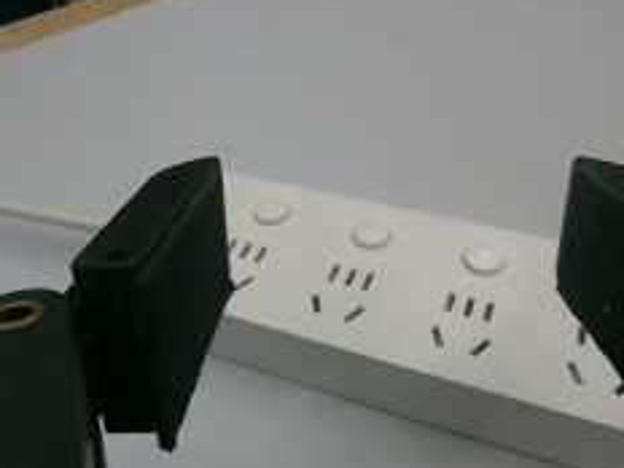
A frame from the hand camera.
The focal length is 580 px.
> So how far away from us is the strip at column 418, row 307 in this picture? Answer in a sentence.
The depth is 19.3 centimeters.
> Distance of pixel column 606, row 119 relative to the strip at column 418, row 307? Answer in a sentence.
My estimate is 18.4 centimeters.
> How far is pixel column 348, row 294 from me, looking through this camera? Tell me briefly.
Somewhere near 20.1 centimeters.
